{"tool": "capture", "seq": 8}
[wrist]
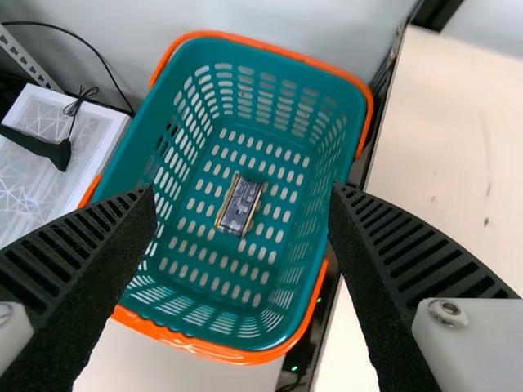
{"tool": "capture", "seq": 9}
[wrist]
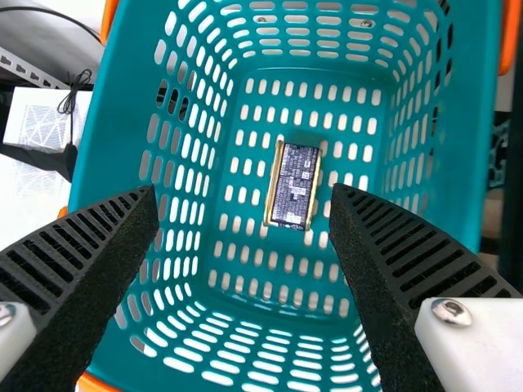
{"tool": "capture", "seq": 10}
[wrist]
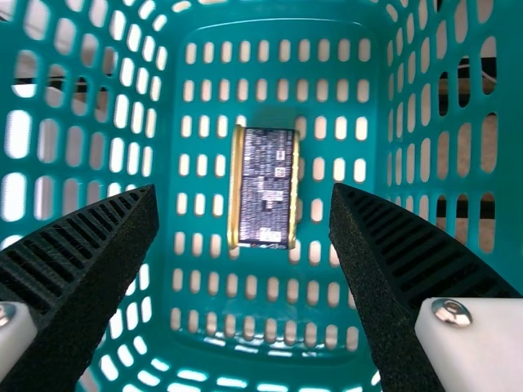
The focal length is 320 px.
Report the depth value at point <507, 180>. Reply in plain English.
Somewhere near 12.5 centimeters.
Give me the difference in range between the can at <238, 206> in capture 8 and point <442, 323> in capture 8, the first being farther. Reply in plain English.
The can at <238, 206> in capture 8 sits 43.7 centimeters further back.
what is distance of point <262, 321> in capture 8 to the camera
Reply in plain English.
Maybe 42.6 centimeters.
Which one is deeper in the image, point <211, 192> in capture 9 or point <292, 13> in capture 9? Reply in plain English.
I'd go with point <211, 192> in capture 9.
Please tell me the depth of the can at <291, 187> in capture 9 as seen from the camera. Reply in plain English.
It's roughly 34.5 centimeters from the lens.
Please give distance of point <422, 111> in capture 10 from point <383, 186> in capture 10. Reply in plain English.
approx 7.9 centimeters
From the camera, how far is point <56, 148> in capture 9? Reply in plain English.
Roughly 54.3 centimeters from the viewpoint.
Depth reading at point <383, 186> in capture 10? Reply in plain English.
It's 26.5 centimeters away.
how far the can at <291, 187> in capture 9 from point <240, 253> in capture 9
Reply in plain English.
Estimated: 11.8 centimeters.
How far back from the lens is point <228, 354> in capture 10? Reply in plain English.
28.9 centimeters, roughly.
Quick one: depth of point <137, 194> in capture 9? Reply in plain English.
About 12.2 centimeters from the camera.
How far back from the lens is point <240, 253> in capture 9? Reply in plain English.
Around 40.4 centimeters.
